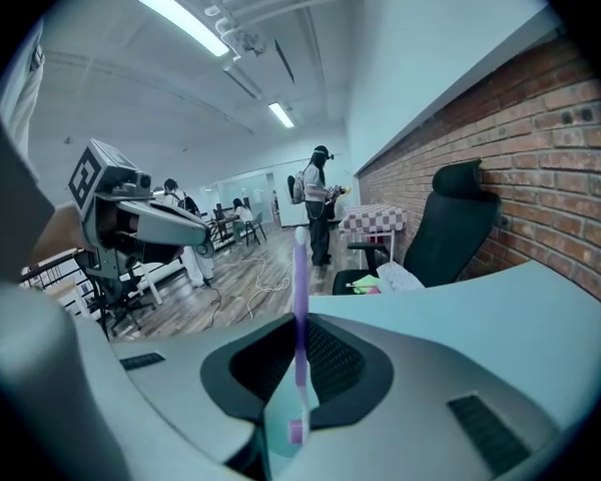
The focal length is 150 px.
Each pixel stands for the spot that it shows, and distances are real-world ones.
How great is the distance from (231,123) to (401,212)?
4322 millimetres

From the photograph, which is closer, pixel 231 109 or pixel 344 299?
pixel 344 299

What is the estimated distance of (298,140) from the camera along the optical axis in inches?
143.39

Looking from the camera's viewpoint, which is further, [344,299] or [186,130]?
[186,130]

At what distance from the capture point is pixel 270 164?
402.8cm

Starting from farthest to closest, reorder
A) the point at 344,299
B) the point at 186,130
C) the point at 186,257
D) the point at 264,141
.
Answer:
1. the point at 264,141
2. the point at 186,130
3. the point at 186,257
4. the point at 344,299

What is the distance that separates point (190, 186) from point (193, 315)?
4.91m

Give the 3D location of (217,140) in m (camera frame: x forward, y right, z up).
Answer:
(3.928, -2.648, 3.149)

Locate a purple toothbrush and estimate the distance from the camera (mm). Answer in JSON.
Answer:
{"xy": [299, 311], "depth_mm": 110}

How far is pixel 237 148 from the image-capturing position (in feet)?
13.27

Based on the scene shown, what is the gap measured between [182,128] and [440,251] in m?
4.95

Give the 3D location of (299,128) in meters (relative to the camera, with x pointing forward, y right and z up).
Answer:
(3.514, -0.027, 3.023)

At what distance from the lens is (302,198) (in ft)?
6.04

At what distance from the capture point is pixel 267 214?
487.4 cm

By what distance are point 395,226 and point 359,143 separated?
1780mm

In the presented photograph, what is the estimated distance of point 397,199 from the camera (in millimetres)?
1411

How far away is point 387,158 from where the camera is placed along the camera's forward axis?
1478mm

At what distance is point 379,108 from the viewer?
104.5cm
